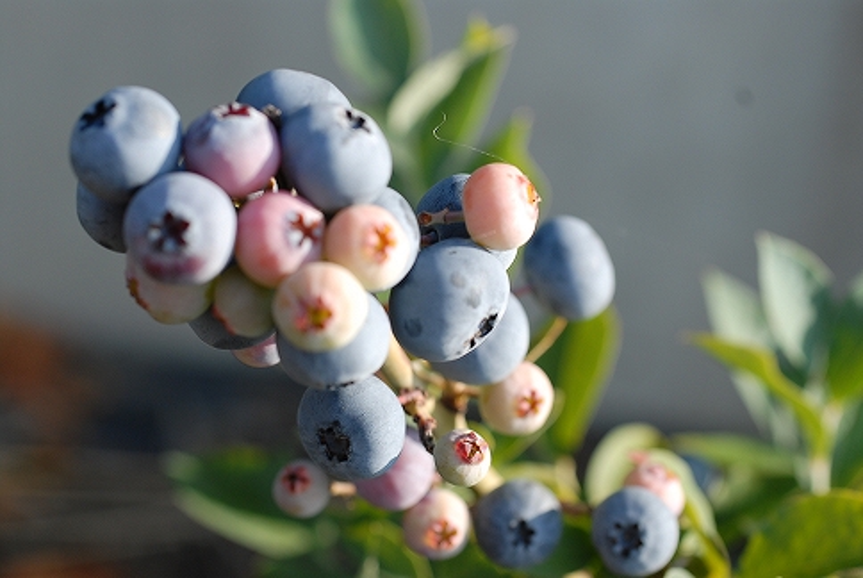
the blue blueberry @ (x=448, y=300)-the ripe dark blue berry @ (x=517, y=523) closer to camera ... the blue blueberry
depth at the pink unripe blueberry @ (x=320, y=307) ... 0.146 m
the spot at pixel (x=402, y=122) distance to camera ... 0.254 m
